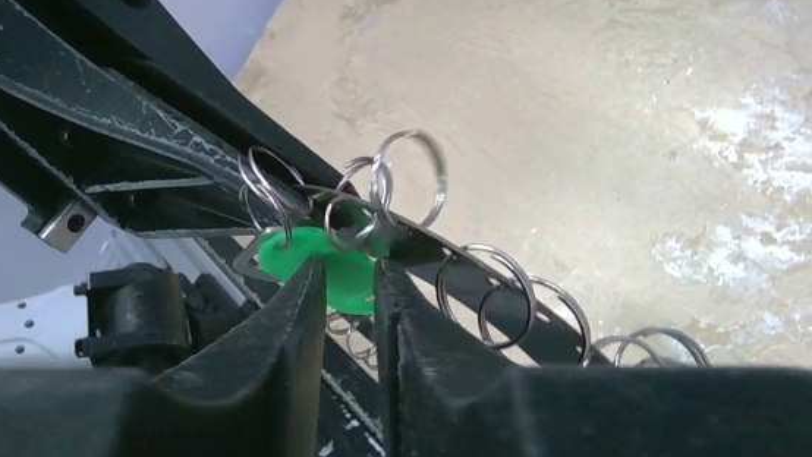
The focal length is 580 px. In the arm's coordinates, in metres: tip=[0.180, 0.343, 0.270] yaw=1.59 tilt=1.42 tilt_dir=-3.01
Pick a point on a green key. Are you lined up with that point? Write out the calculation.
Green key: at (351, 284)
Spot straight below the gripper: (367, 281)
Offset right in the picture ≈ -0.005 m
Offset up in the picture ≈ 0.000 m
Picture right, in the arm's axes = (cos(yaw), sin(yaw)) = (cos(1.59), sin(1.59)) = (-0.019, 1.000)
Picture up, in the arm's axes = (-sin(yaw), cos(yaw)) = (-1.000, -0.019)
Move = offset right × picture right + offset up × picture up = -0.005 × (-0.019, 1.000) + 0.000 × (-1.000, -0.019) = (0.000, -0.005) m
Target = tip + move = (0.180, 0.343) + (0.000, -0.005) = (0.180, 0.338) m
Length of the move = √(0.000² + (-0.005)²) = 0.005 m
Lined up (within 0.02 m)? 0.005 < 0.02, so yes
